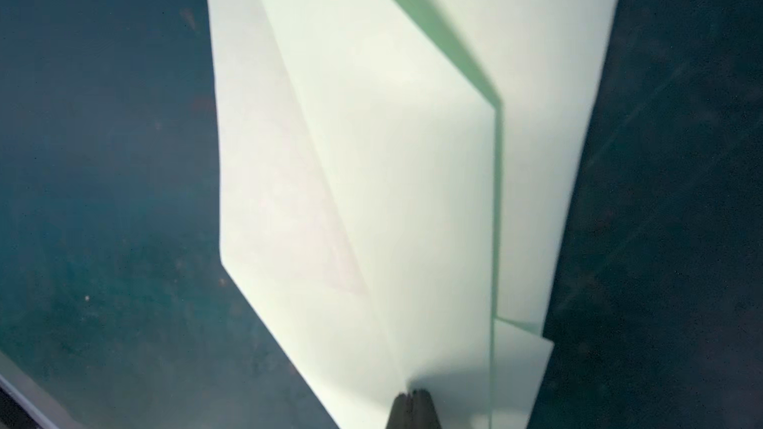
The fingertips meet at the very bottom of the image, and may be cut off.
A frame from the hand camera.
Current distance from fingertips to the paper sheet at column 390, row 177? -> 6.2 cm.
